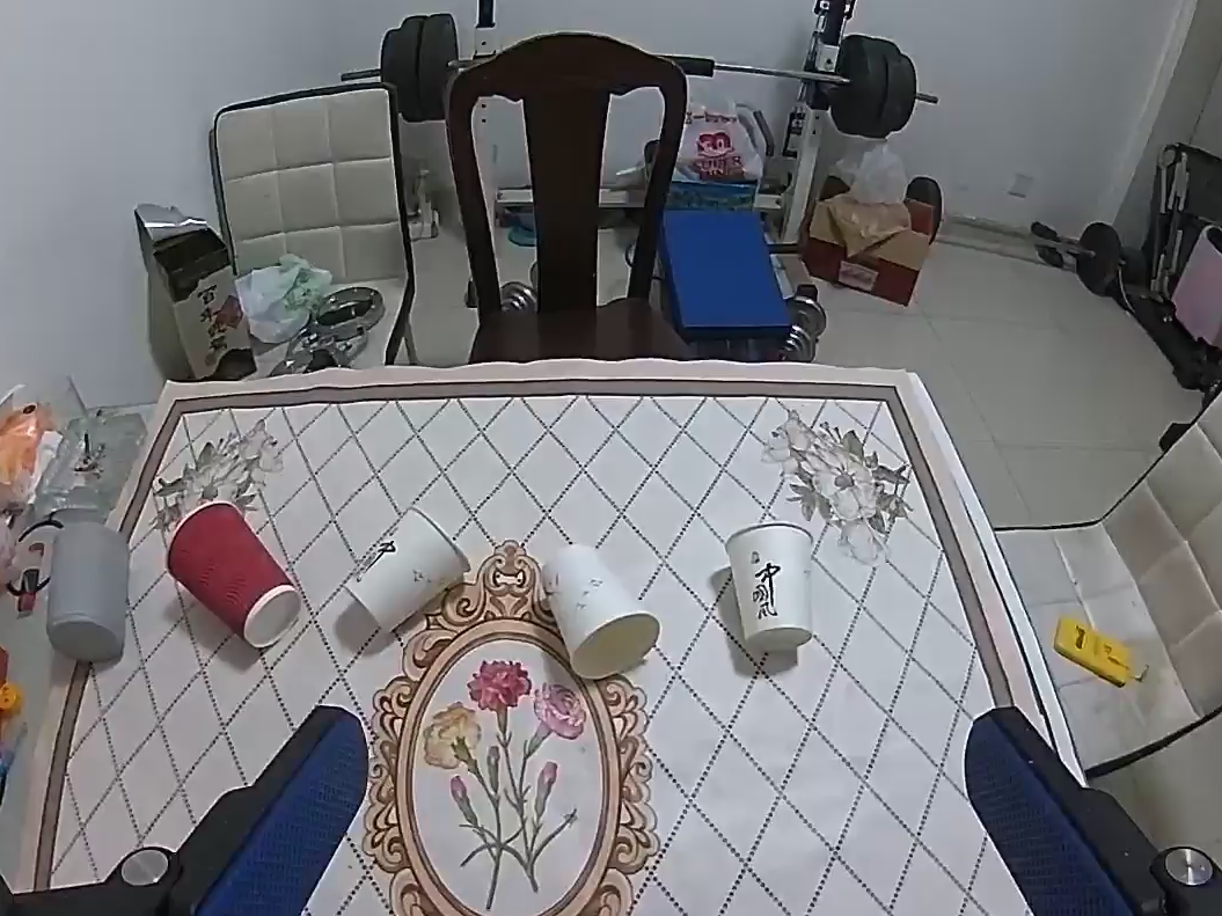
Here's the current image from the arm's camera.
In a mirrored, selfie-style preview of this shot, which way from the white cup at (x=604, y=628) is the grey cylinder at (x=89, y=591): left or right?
Right.
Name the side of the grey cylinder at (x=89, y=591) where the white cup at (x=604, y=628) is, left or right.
Right.
